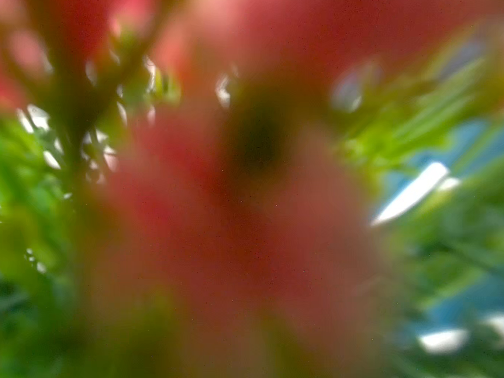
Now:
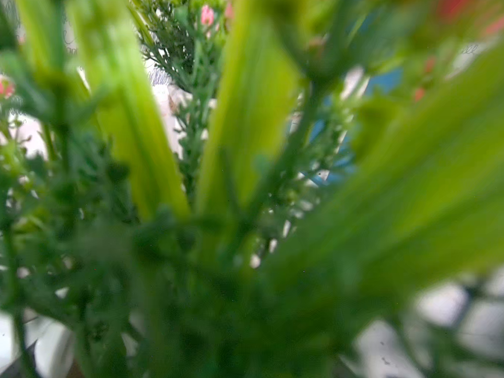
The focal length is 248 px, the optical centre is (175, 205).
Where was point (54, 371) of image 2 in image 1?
moved
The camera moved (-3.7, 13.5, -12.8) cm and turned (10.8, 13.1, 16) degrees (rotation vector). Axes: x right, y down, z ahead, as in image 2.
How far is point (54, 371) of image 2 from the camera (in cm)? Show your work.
In image 1: it moved, so can't triangulate
Estimated depth: about 6.9 cm
